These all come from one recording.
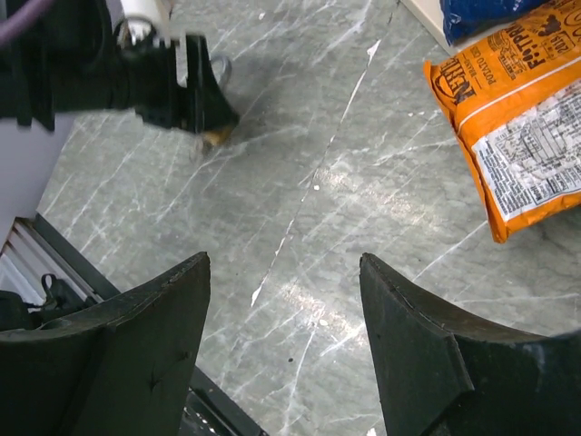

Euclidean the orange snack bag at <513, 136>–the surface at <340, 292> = 8.0 inches
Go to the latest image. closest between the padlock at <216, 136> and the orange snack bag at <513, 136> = the orange snack bag
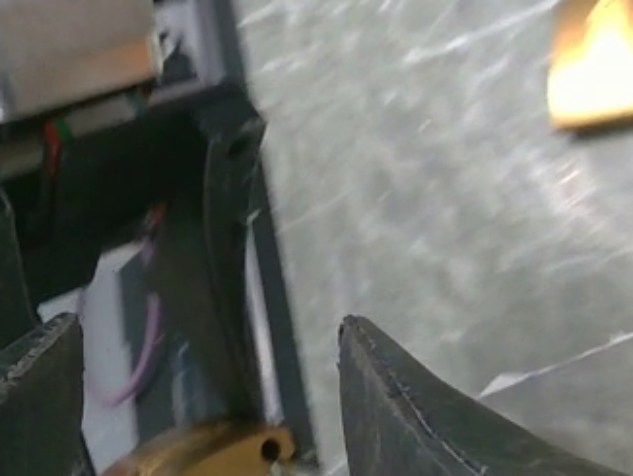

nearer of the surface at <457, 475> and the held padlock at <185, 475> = the surface at <457, 475>
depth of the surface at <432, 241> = 15.9 inches
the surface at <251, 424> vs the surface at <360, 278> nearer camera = the surface at <251, 424>
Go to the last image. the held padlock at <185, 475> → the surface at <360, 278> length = 8.6 inches
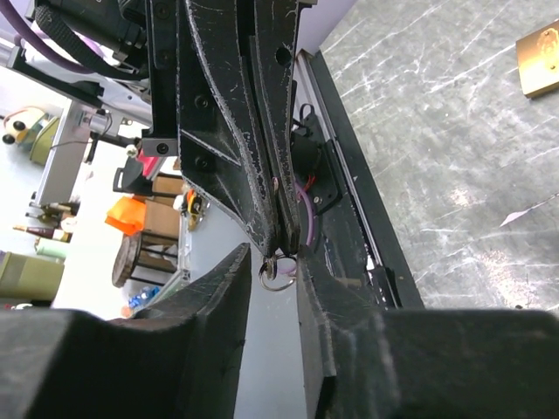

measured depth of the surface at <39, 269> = 81.0 inches
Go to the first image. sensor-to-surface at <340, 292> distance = 14.2 inches
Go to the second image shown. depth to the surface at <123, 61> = 6.1 inches
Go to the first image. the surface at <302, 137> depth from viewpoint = 16.2 inches
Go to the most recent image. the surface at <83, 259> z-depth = 87.7 inches
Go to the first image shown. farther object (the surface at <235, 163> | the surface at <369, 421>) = the surface at <235, 163>
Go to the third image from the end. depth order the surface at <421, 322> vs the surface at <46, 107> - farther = the surface at <46, 107>
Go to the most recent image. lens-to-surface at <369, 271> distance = 16.5 inches
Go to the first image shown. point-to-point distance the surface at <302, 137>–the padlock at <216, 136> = 4.5 inches
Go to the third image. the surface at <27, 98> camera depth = 97.7 inches
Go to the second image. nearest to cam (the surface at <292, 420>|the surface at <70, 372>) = the surface at <70, 372>
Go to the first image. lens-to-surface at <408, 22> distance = 14.7 inches
